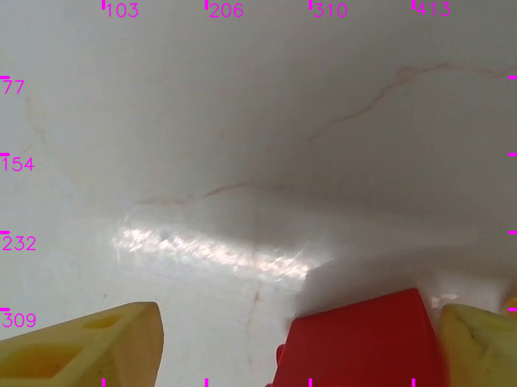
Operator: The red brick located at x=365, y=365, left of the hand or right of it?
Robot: right
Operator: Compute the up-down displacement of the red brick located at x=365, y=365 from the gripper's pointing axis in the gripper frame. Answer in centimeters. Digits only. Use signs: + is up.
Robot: -1.1
